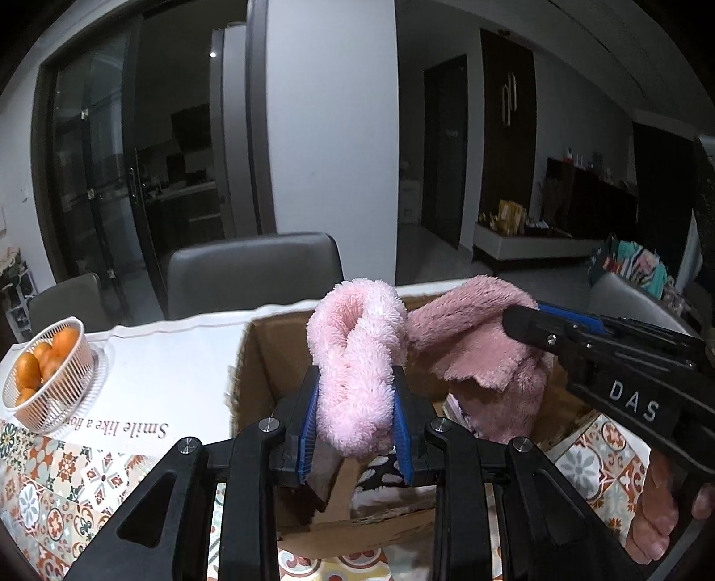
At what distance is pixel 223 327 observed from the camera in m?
0.43

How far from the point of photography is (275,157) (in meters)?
1.02

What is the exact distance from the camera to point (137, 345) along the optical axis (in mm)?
381

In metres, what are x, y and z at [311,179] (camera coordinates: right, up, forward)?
(-0.190, 0.547, 1.112)

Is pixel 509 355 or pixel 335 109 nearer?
pixel 509 355

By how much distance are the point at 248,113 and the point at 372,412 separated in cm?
130.0

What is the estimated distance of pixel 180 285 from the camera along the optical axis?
470 millimetres

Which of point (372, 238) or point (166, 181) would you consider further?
point (166, 181)

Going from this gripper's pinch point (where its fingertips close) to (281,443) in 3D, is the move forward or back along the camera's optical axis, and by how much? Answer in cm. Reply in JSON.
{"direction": "back", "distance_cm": 5.7}

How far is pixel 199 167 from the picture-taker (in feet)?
8.69

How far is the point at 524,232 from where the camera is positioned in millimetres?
2000

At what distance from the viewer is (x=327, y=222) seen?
123.6cm

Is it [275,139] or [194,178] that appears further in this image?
[194,178]

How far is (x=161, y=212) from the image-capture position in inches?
99.69

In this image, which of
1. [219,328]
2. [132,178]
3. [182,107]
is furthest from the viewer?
[182,107]

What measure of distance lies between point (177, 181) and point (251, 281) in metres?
3.31

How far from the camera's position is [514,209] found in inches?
74.74

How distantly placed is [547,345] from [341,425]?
9.4cm

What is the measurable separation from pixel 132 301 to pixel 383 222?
1540mm

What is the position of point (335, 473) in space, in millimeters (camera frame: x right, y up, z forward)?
(-17, -154, 215)

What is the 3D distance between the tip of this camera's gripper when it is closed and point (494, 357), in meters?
0.08

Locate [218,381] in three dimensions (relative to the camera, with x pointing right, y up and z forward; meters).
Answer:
(-0.183, -0.104, 0.328)

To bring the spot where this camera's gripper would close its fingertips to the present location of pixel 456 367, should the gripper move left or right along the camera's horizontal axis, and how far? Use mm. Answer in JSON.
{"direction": "right", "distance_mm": 59}

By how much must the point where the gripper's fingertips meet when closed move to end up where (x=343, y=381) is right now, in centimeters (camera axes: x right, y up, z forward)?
(-0.4, 0.5, -2.9)

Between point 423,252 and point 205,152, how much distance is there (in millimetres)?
2780

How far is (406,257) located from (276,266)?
2127 millimetres

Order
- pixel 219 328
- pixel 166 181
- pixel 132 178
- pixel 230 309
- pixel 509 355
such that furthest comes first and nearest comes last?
pixel 166 181 → pixel 132 178 → pixel 230 309 → pixel 219 328 → pixel 509 355
